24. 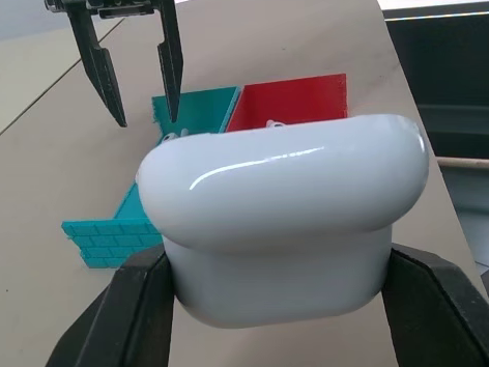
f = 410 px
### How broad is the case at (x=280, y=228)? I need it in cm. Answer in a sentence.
My estimate is 4.4 cm.

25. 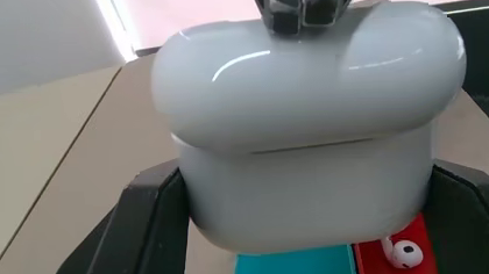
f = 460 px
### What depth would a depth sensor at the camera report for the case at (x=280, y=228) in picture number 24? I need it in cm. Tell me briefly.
Around 7.0 cm.

